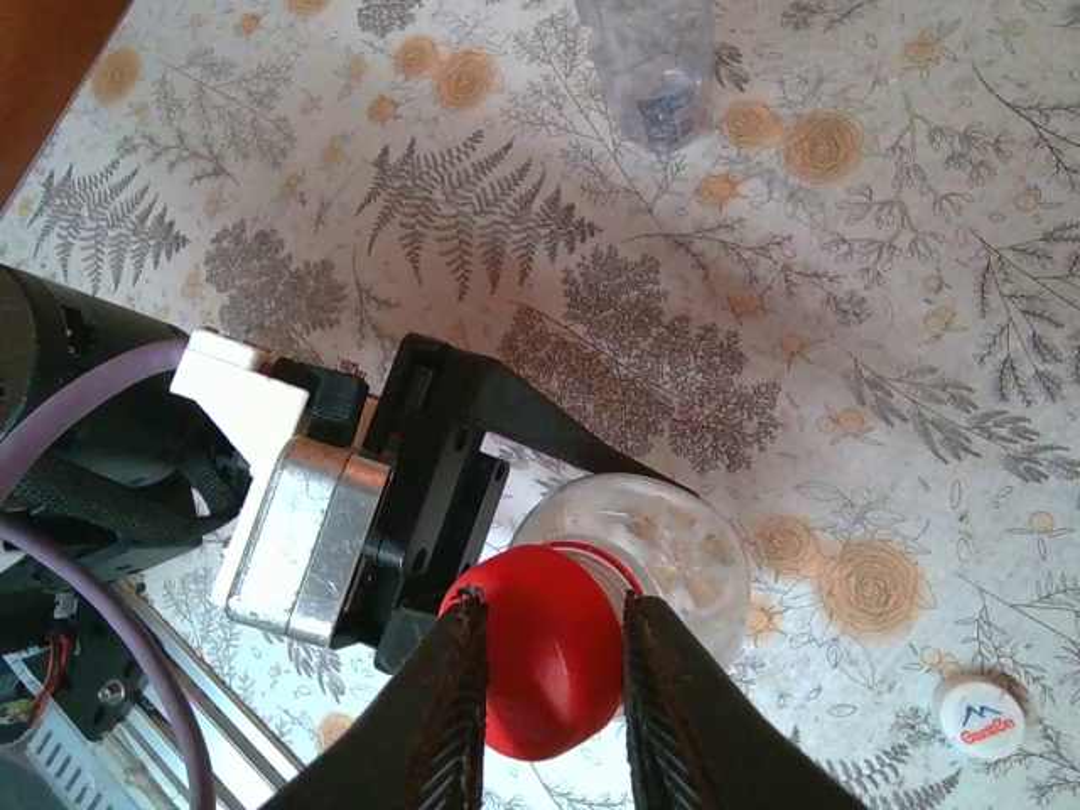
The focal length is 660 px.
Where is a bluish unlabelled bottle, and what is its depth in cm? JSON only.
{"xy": [650, 68], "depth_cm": 28.8}
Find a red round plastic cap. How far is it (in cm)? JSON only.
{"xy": [549, 667], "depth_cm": 9.3}
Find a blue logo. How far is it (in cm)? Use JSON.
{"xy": [981, 714], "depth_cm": 27.3}
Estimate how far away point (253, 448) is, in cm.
15.2
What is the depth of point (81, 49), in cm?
52.7
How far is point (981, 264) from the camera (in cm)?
30.8
